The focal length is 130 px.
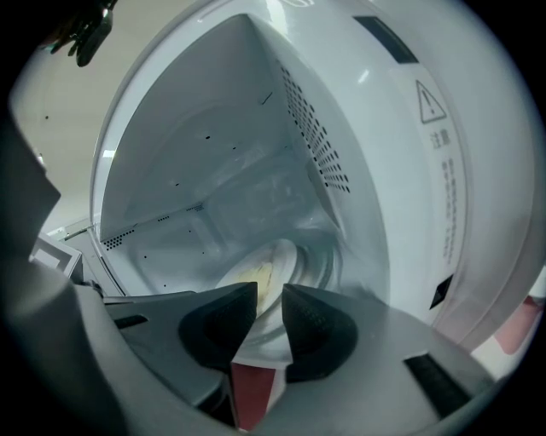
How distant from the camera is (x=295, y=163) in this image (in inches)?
10.13

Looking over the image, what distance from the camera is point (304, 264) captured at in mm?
168

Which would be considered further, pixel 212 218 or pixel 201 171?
pixel 212 218

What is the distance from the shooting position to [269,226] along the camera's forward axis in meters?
0.322

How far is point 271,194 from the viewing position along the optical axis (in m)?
0.294

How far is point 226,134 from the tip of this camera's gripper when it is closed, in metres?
0.167

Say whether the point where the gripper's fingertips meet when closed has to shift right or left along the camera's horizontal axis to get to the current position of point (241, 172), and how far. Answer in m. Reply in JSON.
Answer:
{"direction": "left", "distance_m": 0.060}

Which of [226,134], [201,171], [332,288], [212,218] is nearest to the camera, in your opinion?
[332,288]

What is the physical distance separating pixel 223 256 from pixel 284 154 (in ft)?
0.974

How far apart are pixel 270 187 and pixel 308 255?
6.91 inches

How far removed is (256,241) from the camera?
1.116 ft

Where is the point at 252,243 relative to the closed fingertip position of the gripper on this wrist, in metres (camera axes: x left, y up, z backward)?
(0.048, -0.012, -0.238)

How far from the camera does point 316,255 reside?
0.173 m

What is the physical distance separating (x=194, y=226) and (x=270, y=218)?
19.6 centimetres

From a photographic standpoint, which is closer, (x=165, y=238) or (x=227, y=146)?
(x=227, y=146)

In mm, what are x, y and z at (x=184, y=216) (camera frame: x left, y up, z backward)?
(211, 7, -276)

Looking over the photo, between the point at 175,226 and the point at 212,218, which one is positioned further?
the point at 212,218

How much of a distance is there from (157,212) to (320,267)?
28.9 cm

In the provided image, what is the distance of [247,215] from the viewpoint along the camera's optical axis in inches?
12.74

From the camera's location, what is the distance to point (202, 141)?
127 millimetres

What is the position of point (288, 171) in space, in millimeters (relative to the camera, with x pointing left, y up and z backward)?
(-36, 104, -267)

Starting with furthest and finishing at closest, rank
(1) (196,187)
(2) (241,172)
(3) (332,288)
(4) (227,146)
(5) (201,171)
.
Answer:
(2) (241,172)
(1) (196,187)
(5) (201,171)
(4) (227,146)
(3) (332,288)

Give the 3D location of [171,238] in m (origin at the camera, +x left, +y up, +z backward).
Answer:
(0.219, -0.042, -0.235)

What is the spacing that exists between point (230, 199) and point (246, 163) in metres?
0.107

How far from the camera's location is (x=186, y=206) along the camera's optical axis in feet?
0.893

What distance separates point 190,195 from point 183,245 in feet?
0.386

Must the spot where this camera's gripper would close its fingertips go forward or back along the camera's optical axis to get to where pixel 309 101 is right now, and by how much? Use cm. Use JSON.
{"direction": "back", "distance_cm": 7.0}
